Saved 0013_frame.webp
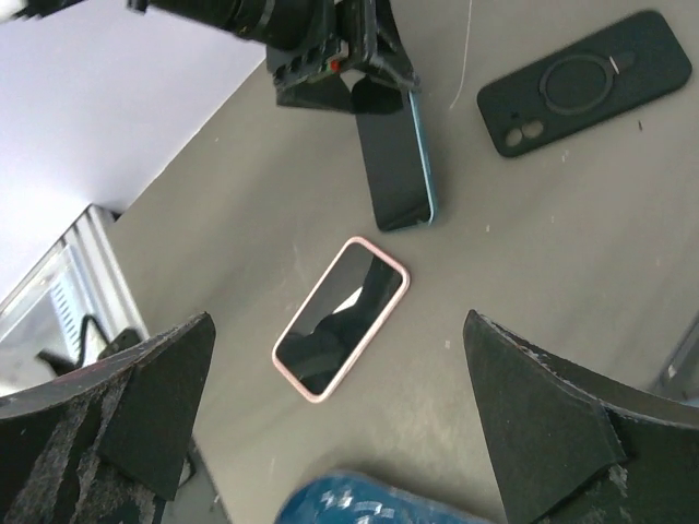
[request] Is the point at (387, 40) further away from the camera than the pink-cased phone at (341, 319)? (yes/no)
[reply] No
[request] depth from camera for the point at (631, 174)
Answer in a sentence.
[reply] The distance from the camera to the point at (631, 174) is 33.4 cm.
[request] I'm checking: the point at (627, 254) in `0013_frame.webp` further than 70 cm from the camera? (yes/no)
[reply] No
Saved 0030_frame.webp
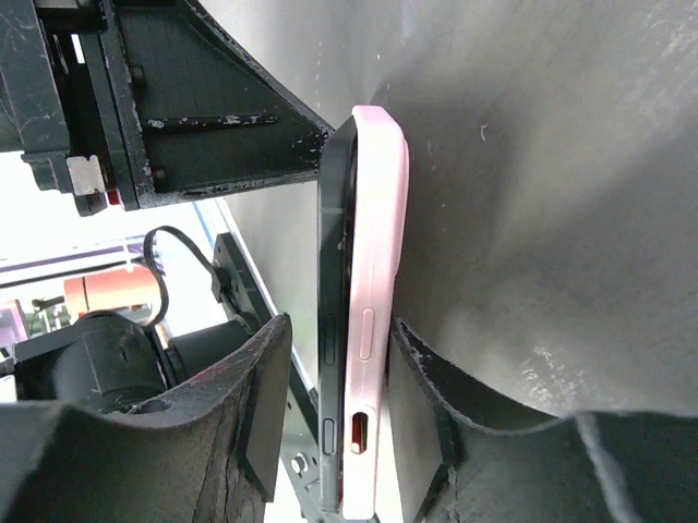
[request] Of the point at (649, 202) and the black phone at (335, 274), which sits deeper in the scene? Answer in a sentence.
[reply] Of the pair the point at (649, 202) and the black phone at (335, 274), the one farther out is the black phone at (335, 274).
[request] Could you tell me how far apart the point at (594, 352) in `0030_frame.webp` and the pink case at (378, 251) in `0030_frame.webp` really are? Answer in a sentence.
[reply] Between the point at (594, 352) in `0030_frame.webp` and the pink case at (378, 251) in `0030_frame.webp`, the distance is 6.5 cm.
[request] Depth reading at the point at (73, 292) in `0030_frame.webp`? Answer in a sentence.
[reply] The point at (73, 292) in `0030_frame.webp` sits 62.3 cm from the camera.
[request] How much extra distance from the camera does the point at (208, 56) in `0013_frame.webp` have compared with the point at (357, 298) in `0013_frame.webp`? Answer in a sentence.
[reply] Taking the point at (357, 298) in `0013_frame.webp` as the reference, the point at (208, 56) in `0013_frame.webp` is farther away by 13.8 cm.
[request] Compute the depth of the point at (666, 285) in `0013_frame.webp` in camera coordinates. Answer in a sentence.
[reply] The range from the camera to the point at (666, 285) in `0013_frame.webp` is 31.1 cm.
